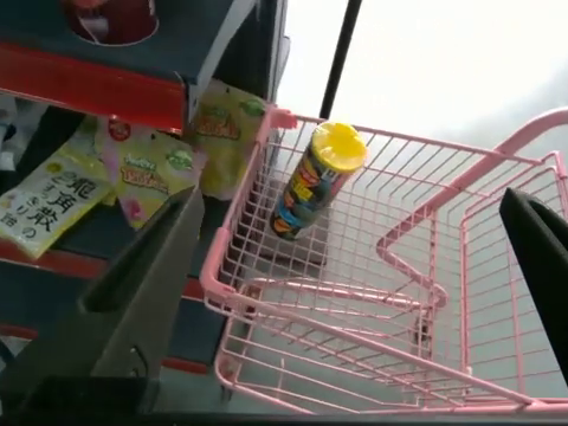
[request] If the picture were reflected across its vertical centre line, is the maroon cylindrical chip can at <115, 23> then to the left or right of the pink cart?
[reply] Right
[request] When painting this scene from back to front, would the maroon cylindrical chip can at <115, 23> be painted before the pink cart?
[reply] No
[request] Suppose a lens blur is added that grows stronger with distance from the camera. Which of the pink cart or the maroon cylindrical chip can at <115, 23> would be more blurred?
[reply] The pink cart
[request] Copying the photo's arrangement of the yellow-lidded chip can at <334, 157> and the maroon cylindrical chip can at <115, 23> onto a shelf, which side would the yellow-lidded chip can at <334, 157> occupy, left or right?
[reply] Right
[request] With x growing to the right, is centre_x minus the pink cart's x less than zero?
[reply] Yes
